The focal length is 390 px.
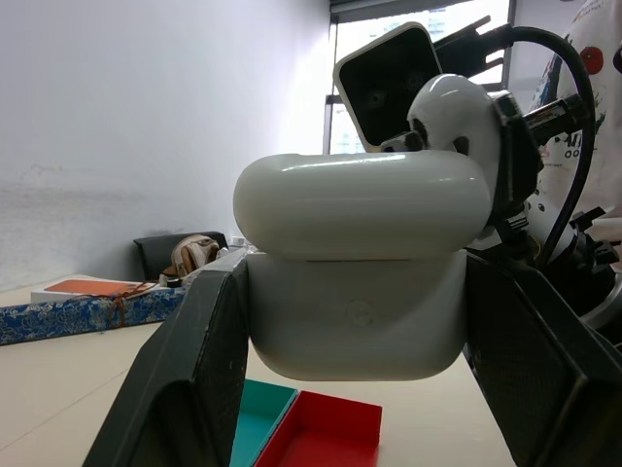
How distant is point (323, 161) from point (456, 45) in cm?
13.9

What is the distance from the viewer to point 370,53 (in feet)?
0.563

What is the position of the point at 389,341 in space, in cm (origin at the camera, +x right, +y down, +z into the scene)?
(1.8, 2.3, 8.4)

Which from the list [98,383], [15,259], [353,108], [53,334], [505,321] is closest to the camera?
[505,321]

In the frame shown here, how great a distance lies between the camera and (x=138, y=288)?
72.0 cm

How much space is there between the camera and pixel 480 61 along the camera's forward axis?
17.7 centimetres

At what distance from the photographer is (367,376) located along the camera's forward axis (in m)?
0.089

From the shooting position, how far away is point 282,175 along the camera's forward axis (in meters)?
0.074

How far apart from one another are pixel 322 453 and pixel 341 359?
269 mm

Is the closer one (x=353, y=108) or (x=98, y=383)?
(x=353, y=108)

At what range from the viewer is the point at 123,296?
0.612 m

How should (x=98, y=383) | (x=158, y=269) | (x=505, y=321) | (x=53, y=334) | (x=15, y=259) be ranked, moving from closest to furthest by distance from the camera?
(x=505, y=321) < (x=98, y=383) < (x=53, y=334) < (x=15, y=259) < (x=158, y=269)

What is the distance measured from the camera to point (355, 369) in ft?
0.285

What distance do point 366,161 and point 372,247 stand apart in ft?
0.056

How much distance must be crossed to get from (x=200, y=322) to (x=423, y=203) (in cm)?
4.6

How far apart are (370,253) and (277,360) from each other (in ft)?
0.113

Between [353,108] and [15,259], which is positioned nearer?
[353,108]

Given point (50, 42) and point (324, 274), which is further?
point (50, 42)

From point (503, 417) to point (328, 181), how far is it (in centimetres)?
5.7

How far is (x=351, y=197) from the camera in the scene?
0.238ft

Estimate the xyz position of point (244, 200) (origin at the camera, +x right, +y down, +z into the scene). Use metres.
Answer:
(-0.013, -0.007, 0.077)

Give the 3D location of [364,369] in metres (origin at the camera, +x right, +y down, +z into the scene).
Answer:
(0.013, 0.030, 0.087)

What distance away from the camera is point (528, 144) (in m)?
0.124
